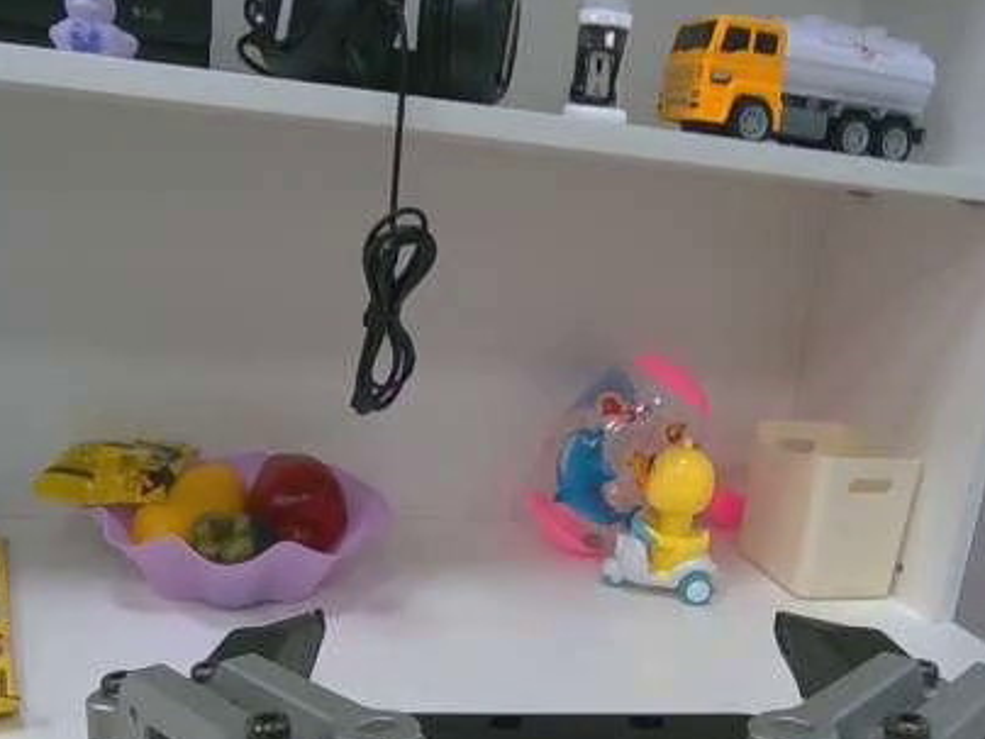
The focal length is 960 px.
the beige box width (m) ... 0.125
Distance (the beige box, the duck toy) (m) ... 0.132
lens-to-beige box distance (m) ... 0.744
